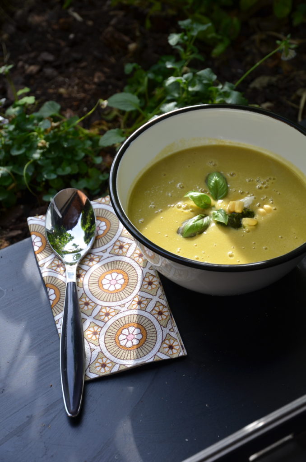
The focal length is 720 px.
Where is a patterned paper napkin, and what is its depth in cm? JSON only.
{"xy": [112, 297], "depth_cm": 58.4}
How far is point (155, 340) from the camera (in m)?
0.556
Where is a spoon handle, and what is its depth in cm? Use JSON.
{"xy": [72, 351], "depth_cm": 54.2}
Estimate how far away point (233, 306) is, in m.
0.575
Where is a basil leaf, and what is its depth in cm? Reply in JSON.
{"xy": [194, 226], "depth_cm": 57.8}
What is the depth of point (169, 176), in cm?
63.5
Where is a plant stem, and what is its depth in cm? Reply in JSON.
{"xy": [259, 63], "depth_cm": 77.4}
